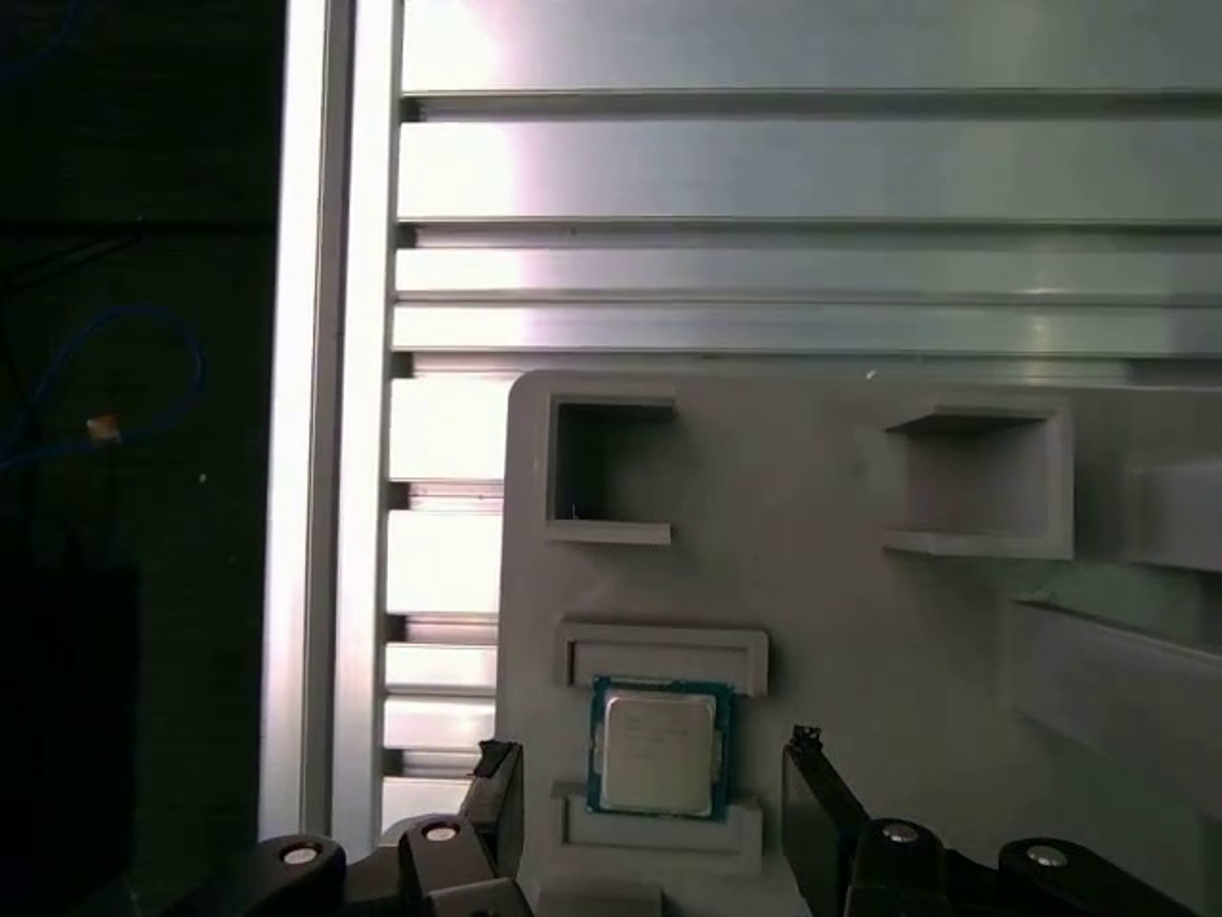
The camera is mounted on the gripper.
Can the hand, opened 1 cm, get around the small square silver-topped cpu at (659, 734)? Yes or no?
No
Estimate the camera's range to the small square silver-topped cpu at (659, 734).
20.1 cm
